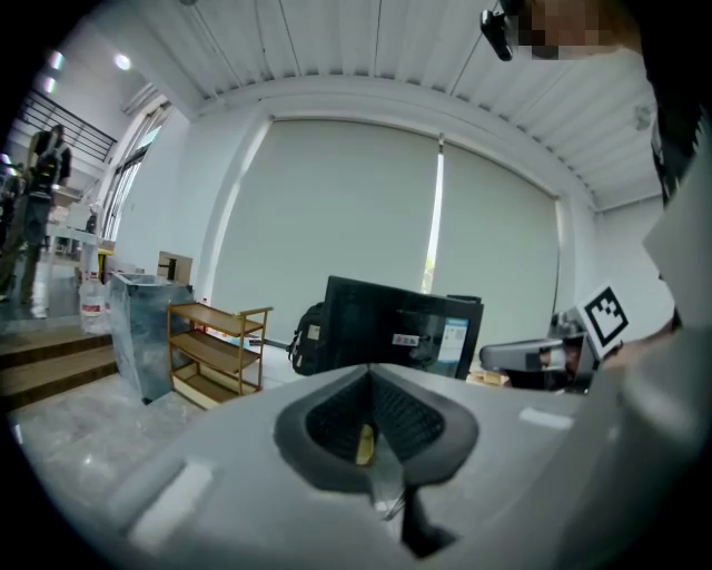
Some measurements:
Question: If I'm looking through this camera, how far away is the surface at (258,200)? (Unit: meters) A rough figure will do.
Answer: 1.2 m.

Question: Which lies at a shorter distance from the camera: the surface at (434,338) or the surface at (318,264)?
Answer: The surface at (434,338).

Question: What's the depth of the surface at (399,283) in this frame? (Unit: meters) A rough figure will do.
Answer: 1.3 m.

